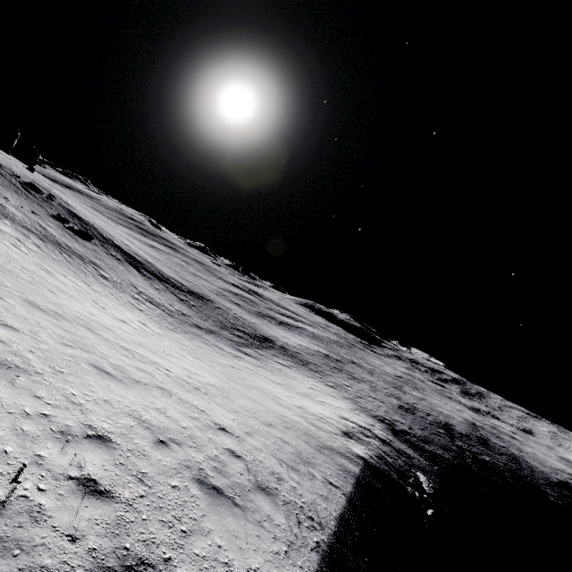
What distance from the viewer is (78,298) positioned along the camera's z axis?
14695mm

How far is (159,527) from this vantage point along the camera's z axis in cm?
391

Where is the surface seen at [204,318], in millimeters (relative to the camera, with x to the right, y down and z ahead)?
(-10785, 4302, 37719)

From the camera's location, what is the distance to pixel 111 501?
3775mm

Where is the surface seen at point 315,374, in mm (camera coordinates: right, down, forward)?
(4086, 12014, 39031)

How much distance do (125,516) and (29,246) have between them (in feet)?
74.4

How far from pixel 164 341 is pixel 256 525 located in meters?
14.3

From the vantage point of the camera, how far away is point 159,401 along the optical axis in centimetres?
759

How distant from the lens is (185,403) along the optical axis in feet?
28.2

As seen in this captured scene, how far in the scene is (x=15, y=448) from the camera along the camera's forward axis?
140 inches

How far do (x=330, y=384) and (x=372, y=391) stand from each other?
12.9 metres

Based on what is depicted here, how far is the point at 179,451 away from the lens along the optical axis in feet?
19.3

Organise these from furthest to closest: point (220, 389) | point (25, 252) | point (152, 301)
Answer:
point (152, 301), point (25, 252), point (220, 389)

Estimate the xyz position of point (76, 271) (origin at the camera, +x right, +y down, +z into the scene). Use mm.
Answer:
(-16168, -1138, 22062)

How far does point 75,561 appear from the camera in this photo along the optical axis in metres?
2.88

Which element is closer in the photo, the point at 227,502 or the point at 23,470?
the point at 23,470

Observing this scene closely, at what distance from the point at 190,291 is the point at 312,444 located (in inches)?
1535

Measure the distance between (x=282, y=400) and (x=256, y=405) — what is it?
5.91m

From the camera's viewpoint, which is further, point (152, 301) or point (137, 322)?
point (152, 301)

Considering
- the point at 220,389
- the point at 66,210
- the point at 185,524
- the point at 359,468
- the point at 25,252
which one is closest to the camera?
the point at 185,524

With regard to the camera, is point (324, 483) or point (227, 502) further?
point (324, 483)

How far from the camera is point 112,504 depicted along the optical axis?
375 cm

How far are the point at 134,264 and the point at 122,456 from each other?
3997 centimetres
